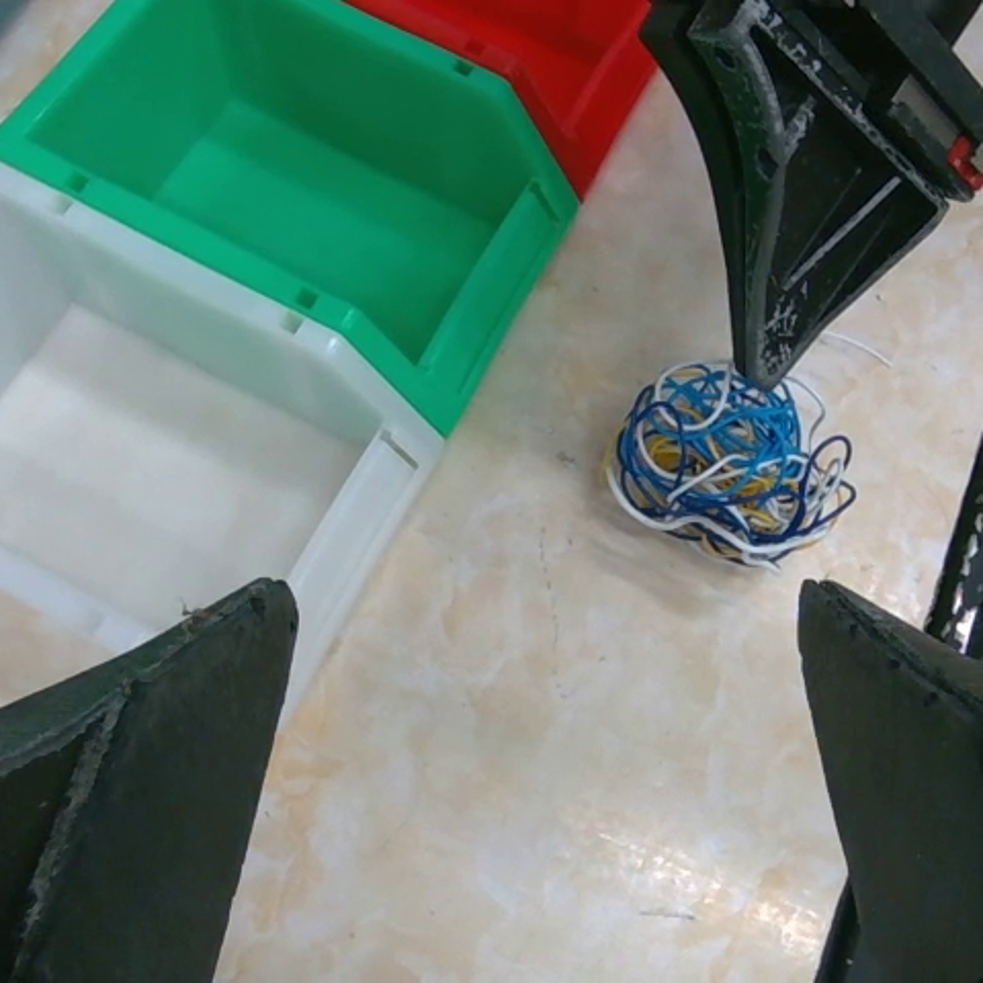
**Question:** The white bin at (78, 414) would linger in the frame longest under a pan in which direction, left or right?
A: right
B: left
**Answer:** B

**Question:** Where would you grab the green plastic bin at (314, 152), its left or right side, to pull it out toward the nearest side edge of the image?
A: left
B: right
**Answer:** A

